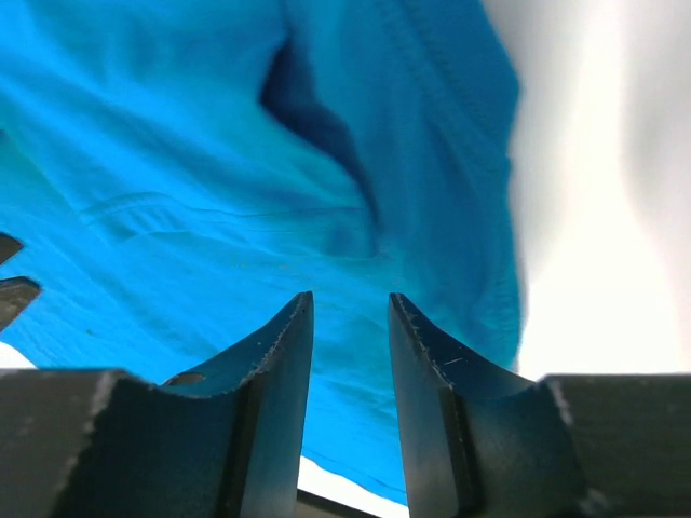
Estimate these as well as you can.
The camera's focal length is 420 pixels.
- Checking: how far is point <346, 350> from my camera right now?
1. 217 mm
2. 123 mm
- 1
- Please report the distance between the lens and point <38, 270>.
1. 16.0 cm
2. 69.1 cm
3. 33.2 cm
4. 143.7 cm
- 3
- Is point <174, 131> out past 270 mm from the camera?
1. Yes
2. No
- 2
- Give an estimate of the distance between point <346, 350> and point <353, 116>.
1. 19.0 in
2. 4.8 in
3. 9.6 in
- 2
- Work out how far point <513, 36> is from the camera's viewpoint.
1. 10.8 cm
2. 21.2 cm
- 1
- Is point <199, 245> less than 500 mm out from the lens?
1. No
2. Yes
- 2
